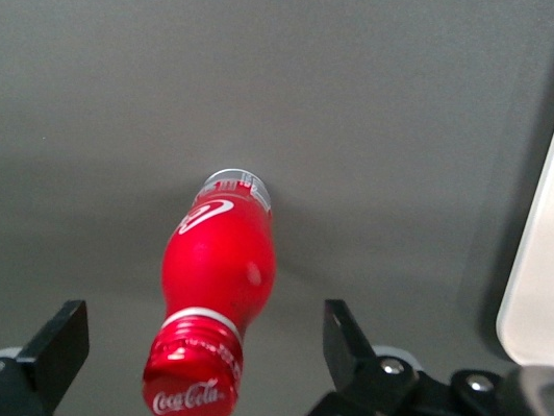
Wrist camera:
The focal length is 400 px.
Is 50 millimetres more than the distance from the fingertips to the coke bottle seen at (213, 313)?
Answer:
Yes
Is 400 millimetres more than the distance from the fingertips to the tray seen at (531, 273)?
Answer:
Yes
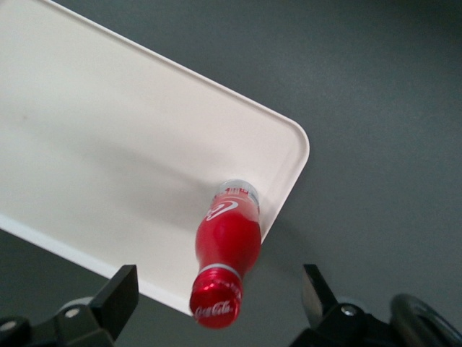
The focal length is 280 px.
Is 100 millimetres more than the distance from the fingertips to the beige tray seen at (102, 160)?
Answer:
No
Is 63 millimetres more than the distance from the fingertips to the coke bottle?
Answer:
Yes
